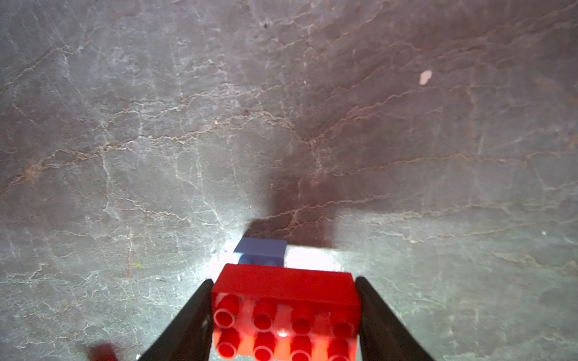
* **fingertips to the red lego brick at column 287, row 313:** 1.2 centimetres.
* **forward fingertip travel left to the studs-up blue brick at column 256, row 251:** 2.9 centimetres.
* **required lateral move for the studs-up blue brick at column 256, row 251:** Left.
